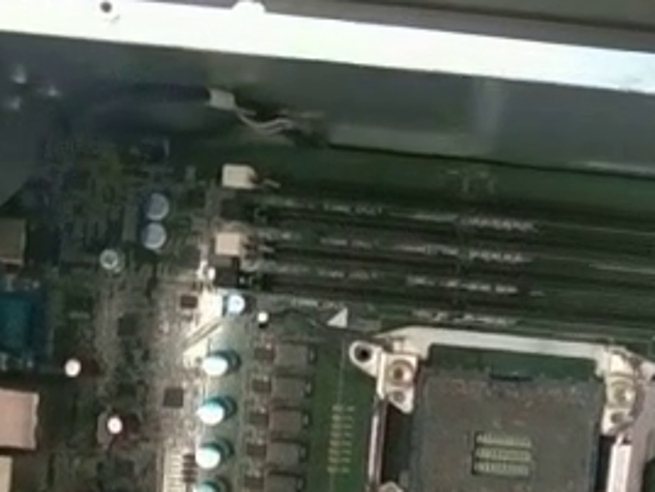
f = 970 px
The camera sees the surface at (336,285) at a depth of 30.8 centimeters.
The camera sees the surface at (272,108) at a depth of 28.5 centimeters.
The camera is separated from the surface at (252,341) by 31.3 centimeters.
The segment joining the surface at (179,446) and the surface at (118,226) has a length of 7.3 centimeters.
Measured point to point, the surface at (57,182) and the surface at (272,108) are 8.2 centimeters apart.
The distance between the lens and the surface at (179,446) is 31.4 centimeters.
